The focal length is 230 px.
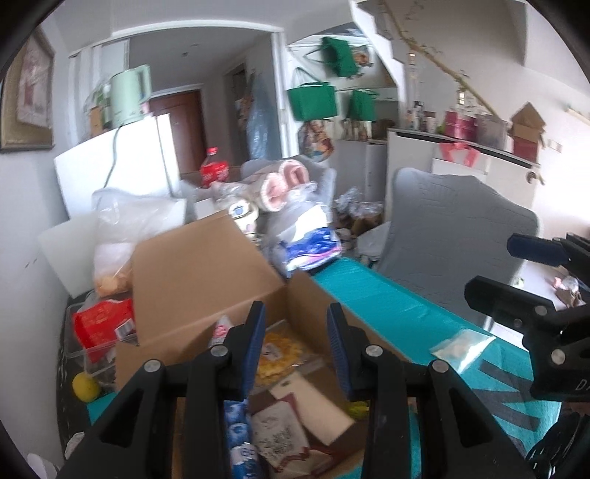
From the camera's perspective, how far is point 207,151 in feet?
11.043

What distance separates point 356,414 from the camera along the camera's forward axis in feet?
0.665

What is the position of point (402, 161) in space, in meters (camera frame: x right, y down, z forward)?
(0.808, -0.651, 1.458)

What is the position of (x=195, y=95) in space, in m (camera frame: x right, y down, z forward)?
(-1.597, -2.494, 2.816)

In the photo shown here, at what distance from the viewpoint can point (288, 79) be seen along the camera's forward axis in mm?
1525

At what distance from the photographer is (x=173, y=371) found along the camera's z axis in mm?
66

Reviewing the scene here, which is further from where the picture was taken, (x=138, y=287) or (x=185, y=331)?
(x=138, y=287)

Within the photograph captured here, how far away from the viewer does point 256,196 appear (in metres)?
0.504

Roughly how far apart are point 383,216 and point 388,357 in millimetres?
1901

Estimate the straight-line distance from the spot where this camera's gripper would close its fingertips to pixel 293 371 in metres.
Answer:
0.170

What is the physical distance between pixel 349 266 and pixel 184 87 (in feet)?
12.500

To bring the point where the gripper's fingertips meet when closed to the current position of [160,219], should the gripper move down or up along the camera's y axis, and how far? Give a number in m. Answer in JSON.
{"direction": "up", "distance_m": 0.096}

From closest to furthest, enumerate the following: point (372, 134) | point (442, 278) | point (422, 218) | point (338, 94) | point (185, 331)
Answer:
point (185, 331), point (442, 278), point (422, 218), point (338, 94), point (372, 134)

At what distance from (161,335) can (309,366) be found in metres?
0.198

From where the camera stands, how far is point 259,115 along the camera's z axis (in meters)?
1.838

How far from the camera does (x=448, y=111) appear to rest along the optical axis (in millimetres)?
1008

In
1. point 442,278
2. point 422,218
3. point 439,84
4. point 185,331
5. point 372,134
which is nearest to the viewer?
point 185,331

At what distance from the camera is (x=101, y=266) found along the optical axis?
1.060 ft

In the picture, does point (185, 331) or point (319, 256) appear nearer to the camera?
point (185, 331)

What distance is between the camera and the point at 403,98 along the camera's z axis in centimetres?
143.1

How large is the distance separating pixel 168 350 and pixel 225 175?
62.2 cm

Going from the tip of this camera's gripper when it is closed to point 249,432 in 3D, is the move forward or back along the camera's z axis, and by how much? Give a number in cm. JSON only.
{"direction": "forward", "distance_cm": 4.0}

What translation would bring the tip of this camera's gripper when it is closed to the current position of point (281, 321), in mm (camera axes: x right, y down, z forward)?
(-19, 81, 220)

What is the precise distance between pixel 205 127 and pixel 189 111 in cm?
41.0

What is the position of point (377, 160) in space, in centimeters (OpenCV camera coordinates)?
(72.7, -78.1, 178.7)

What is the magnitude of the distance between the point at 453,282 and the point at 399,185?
0.964 ft

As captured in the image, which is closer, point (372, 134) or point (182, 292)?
point (182, 292)
